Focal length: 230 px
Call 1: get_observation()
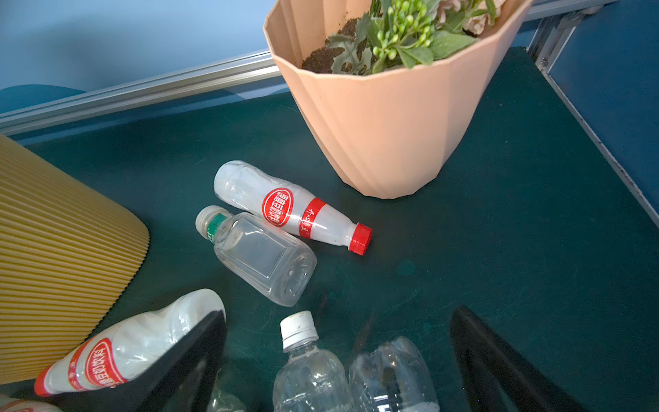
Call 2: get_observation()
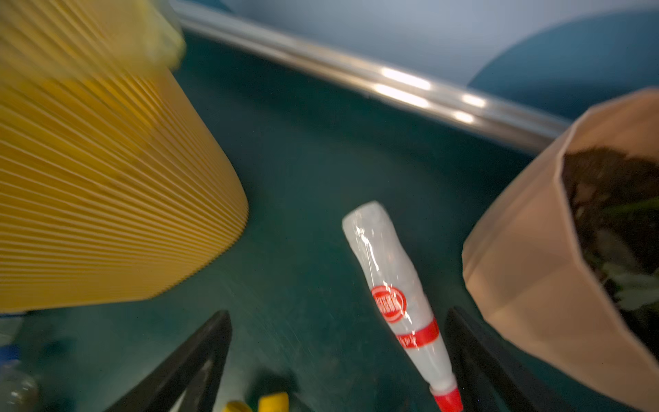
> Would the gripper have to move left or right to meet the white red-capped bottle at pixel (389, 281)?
Right.
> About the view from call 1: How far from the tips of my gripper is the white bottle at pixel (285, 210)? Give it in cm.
17.5 cm.
